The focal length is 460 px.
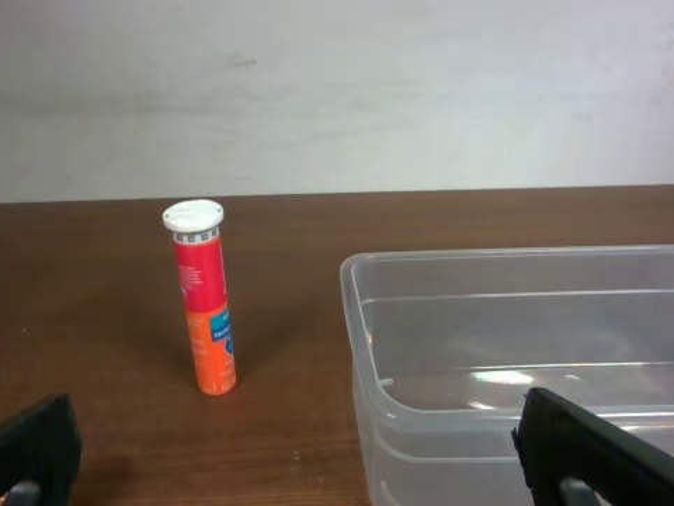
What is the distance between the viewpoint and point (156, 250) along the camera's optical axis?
19.28 inches

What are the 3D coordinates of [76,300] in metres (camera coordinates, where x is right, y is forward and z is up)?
(-0.243, 0.406, -0.044)

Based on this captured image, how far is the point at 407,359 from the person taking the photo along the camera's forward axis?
0.34 m

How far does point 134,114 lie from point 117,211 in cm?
12.5

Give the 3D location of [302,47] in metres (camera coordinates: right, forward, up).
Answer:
(-0.042, 0.545, 0.247)

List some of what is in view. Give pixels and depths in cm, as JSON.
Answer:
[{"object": "white cap", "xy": [193, 215], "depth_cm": 26.0}, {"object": "white wall", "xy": [302, 85], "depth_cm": 56.6}]

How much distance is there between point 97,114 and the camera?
54.9 centimetres

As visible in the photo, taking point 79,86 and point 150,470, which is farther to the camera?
point 79,86

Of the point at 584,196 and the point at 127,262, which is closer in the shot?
the point at 127,262

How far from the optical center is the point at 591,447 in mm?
75

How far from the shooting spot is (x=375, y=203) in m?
0.62

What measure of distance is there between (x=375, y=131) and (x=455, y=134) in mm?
109

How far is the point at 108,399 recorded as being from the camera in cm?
31.1

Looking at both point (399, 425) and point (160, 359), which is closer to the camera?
point (399, 425)

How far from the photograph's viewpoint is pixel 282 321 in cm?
39.6

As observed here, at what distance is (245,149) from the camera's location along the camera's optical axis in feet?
1.96

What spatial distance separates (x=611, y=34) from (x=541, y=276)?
17.28 inches

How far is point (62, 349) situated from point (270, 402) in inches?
7.10
